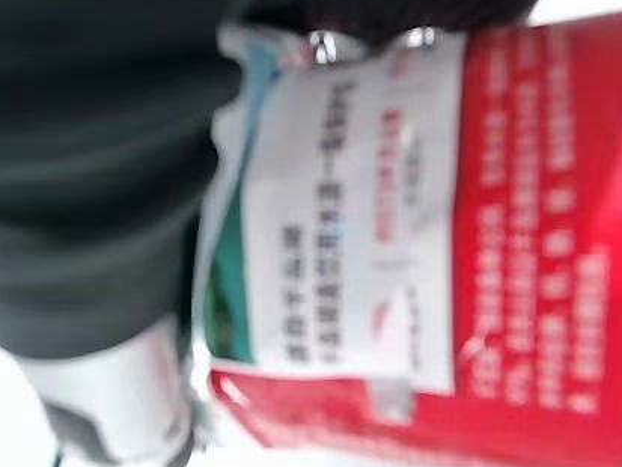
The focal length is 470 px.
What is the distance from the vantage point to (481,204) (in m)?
0.065

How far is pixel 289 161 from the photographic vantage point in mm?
71

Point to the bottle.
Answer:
[493,247]

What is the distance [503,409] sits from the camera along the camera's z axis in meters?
0.067

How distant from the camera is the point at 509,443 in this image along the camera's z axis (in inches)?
2.71

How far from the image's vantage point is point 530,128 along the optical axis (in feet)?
0.223

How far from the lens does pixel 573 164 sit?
65 mm

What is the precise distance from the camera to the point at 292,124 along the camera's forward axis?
0.240 ft

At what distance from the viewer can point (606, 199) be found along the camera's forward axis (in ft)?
0.208

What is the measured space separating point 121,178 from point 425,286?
41 millimetres

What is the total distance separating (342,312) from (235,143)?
0.029m

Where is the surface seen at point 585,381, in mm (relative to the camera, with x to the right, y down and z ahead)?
(37, 20, 64)

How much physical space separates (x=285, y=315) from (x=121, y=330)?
2.5 cm

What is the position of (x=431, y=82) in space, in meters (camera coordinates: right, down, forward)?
(0.017, -0.022, 0.074)

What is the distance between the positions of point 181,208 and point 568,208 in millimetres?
50
